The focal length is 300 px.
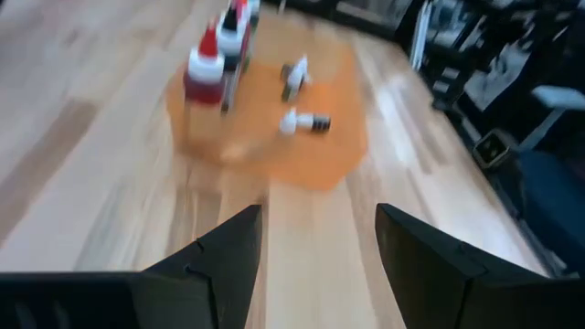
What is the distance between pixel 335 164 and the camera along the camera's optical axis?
0.274 metres

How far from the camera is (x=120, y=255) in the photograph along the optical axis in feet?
0.676

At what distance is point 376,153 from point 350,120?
3.10 inches

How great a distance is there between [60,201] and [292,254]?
181 mm

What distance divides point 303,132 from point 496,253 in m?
0.262

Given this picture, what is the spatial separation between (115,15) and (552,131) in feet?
5.507

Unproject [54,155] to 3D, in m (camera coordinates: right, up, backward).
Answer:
(-0.198, 0.009, -0.242)

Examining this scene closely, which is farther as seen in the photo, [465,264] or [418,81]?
[418,81]

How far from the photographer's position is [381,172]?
14.42 inches

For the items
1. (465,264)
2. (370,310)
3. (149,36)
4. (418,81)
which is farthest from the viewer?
(418,81)

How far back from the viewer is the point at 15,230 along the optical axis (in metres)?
0.196

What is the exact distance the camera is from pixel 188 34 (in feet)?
1.493

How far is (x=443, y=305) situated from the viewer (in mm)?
65

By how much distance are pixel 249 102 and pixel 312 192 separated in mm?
152

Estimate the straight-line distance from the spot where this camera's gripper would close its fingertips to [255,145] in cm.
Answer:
16.8

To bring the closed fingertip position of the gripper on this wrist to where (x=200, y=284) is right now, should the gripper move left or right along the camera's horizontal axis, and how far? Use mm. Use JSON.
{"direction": "left", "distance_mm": 28}

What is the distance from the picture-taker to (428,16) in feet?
2.231

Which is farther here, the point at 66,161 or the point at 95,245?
the point at 66,161

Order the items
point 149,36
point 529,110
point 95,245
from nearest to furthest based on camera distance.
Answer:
point 95,245 < point 149,36 < point 529,110

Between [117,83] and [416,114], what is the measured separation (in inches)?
17.54

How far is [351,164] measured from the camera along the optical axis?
272 mm

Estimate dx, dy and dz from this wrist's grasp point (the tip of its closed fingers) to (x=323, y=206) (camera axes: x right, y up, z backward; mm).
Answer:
(18, -21, -187)

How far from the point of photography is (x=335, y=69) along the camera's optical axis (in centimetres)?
45.4

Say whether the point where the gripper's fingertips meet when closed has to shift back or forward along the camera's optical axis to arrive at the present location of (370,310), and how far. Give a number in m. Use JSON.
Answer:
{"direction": "forward", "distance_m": 0.127}

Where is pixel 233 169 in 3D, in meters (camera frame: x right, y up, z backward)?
(-0.060, -0.002, -0.294)

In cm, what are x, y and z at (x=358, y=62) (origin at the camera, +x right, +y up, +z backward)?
(12.8, 20.9, -59.1)

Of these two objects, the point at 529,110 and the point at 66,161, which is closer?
the point at 66,161
